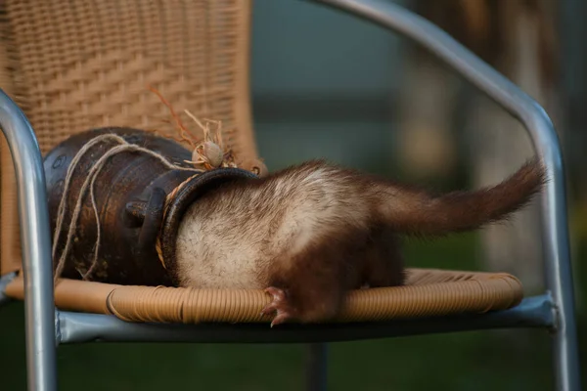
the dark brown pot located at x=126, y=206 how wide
0.16 metres.
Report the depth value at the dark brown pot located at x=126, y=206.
1.33 metres.
